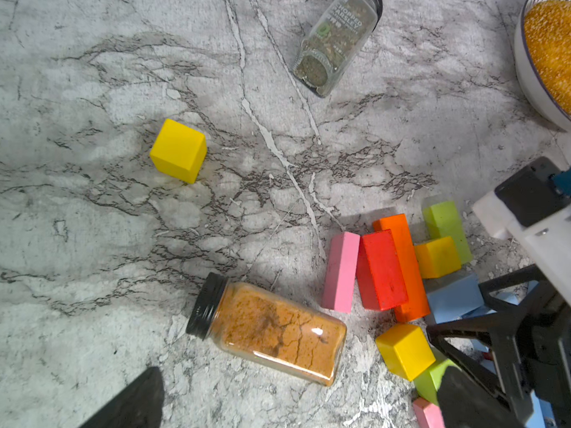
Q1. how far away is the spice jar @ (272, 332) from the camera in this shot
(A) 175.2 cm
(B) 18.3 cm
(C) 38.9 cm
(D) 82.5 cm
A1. (B) 18.3 cm

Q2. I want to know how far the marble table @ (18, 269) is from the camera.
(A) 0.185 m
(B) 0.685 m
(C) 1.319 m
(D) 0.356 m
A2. (A) 0.185 m

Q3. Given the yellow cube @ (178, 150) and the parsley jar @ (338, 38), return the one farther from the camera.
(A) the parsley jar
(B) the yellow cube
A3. (A) the parsley jar

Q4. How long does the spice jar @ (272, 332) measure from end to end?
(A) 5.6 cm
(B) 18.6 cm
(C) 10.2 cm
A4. (C) 10.2 cm

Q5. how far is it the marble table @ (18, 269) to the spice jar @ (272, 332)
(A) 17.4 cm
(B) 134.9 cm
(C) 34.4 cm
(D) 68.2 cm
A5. (A) 17.4 cm

